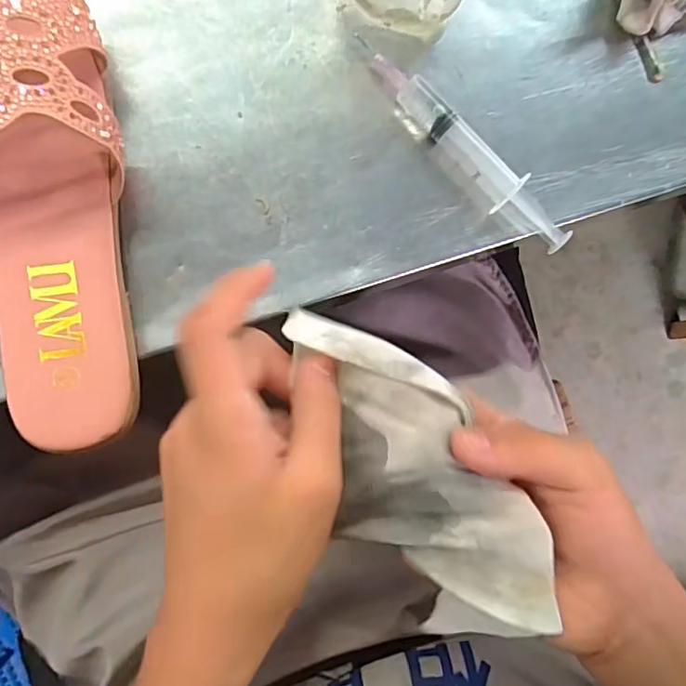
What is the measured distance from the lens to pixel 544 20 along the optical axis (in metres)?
0.312

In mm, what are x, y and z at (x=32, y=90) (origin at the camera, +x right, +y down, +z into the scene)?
(-120, -98, 219)

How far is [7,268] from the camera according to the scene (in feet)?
0.838

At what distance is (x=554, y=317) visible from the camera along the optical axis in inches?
43.97

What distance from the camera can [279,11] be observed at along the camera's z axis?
11.36 inches

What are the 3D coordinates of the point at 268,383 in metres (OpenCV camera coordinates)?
(-0.034, 0.018, 0.257)

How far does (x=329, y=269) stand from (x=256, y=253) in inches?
1.52

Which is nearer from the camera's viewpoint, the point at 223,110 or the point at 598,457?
the point at 598,457

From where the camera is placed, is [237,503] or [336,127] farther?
[336,127]

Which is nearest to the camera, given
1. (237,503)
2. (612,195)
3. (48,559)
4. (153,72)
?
(237,503)

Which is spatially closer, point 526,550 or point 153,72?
point 526,550

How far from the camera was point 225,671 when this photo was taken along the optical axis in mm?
226

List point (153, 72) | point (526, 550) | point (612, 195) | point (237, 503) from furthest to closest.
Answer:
point (612, 195) → point (153, 72) → point (526, 550) → point (237, 503)

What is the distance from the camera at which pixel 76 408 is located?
258 mm

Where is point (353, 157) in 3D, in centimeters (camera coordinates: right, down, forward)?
(0.6, -9.7, 29.7)

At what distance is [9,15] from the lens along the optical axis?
22.6 centimetres

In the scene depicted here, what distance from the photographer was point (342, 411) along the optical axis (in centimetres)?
25.5

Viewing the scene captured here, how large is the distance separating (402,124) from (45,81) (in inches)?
6.79

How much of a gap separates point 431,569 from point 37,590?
0.955ft

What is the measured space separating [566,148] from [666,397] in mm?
1034

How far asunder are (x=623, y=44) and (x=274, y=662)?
15.84 inches

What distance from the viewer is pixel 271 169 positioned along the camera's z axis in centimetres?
29.1

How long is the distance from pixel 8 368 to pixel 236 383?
117 millimetres
